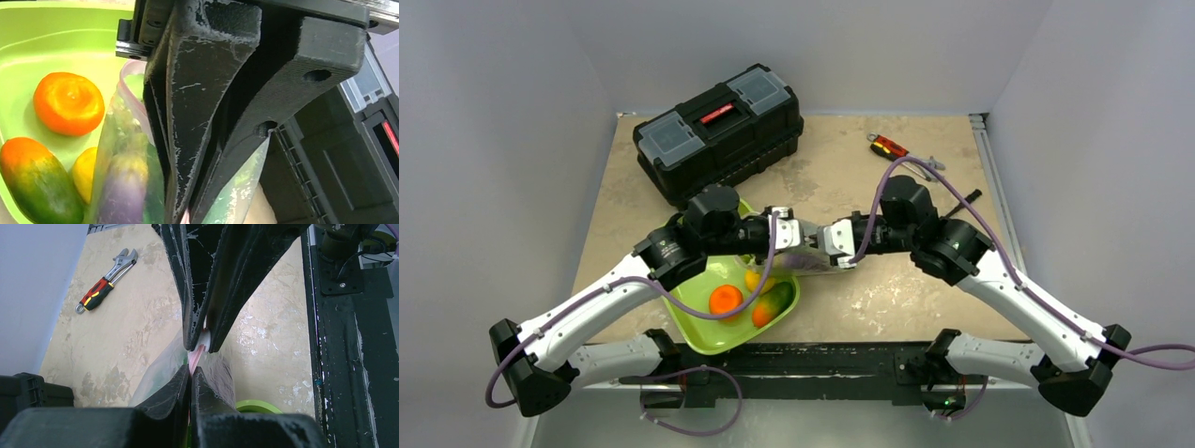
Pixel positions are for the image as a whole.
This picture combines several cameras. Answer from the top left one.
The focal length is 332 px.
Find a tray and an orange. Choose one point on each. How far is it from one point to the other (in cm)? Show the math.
Tray: pixel (5, 42), depth: about 40.2 cm
Orange: pixel (68, 103), depth: about 39.2 cm
Offset across the image: about 11.2 cm
Depth offset = 40.2 - 39.2 = 1.0 cm
Total distance = sqrt(offset across the image^2 + depth offset^2) = sqrt(11.2^2 + 1.0^2) = 11.2 cm
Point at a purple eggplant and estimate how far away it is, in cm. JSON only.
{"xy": [116, 209], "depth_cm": 21.3}
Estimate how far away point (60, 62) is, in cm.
46.1
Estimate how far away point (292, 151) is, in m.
0.494
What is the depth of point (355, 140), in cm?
43.8
